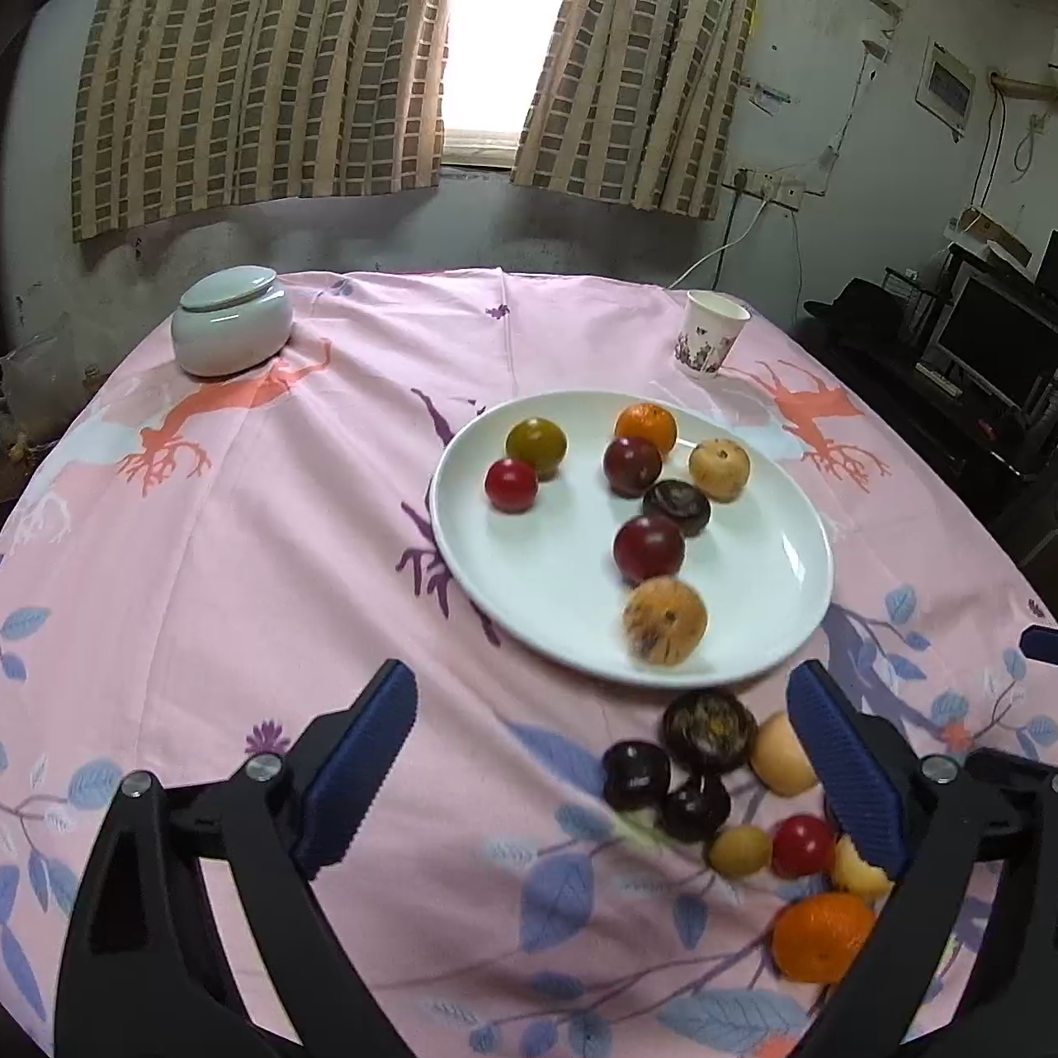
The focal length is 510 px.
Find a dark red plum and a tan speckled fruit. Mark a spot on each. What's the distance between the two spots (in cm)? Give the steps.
Dark red plum: pixel (648, 547), depth ≈ 26.9 cm
Tan speckled fruit: pixel (664, 621), depth ≈ 24.5 cm
Gap in the image plane ≈ 3.6 cm
Depth gap = 26.9 - 24.5 = 2.4 cm
Straight-line distance = √(gap in the image plane² + depth gap²) = √(3.6² + 2.4²) = 4.3 cm
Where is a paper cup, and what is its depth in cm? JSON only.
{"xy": [712, 332], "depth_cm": 49.5}
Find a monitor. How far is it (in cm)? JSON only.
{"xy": [1005, 339], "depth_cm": 105.7}
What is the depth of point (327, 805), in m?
0.066
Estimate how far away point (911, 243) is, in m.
1.240
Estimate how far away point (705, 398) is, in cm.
49.9
